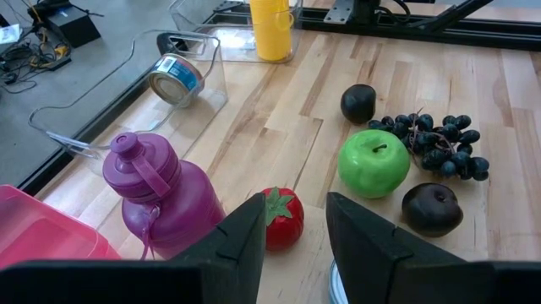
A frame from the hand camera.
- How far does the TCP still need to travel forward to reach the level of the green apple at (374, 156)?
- Roughly 185 mm.
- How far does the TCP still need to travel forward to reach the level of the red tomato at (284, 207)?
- Roughly 148 mm.
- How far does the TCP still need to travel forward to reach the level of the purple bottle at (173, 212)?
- Roughly 75 mm.
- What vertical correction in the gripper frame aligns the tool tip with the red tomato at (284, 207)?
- It's 91 mm down.
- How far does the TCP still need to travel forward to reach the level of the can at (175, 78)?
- Roughly 350 mm.
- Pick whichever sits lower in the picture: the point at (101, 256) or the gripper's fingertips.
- The point at (101, 256) is lower in the picture.
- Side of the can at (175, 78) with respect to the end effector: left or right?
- My answer: left.
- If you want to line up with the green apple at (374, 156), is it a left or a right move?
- Right.
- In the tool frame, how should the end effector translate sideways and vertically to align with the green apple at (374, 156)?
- You'd move 101 mm right and 49 mm down.
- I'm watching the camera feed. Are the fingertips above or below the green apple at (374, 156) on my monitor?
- In the shot, the fingertips are below the green apple at (374, 156).
